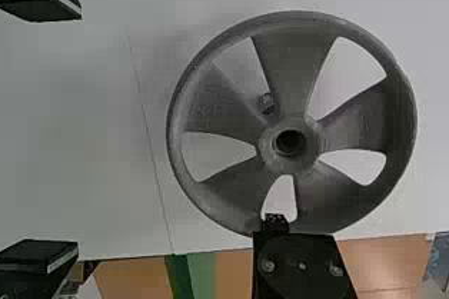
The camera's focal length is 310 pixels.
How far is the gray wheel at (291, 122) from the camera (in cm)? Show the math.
Physical span ≈ 27.1 cm
Edge pixels: (168, 127), (415, 118)
Apparent span = sqrt((415 - 168)^2 + (127 - 118)^2) = 247 px
Distance from the camera = focal length * physical span / apparent span = 310 * 27.1 / 247 = 34.0 cm
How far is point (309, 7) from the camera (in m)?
0.409
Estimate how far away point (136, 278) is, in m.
1.018
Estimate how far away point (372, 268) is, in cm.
96.8
